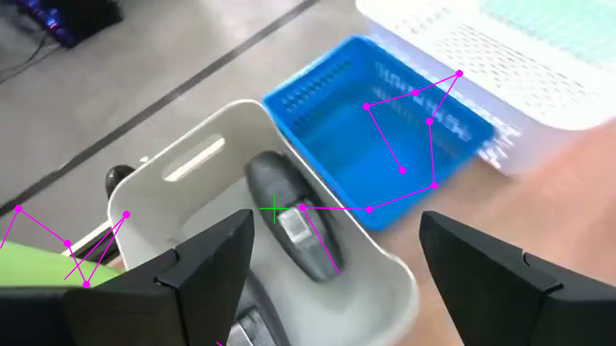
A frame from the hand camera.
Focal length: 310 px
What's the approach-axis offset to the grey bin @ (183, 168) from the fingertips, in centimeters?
15.8
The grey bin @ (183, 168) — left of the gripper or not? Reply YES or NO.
YES
